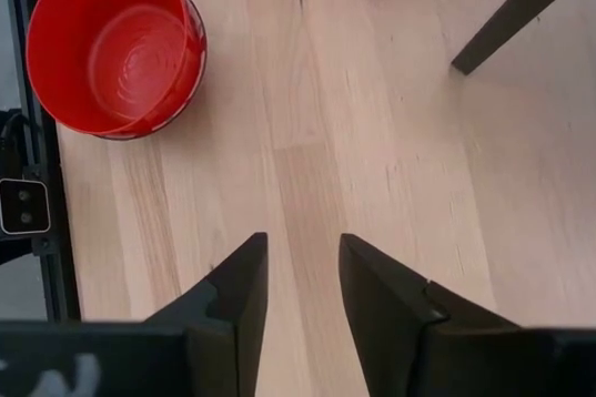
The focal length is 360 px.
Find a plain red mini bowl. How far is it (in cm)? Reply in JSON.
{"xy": [117, 48], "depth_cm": 28.3}
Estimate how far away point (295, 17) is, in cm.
29.6
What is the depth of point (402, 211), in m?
0.28
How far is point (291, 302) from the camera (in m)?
0.29
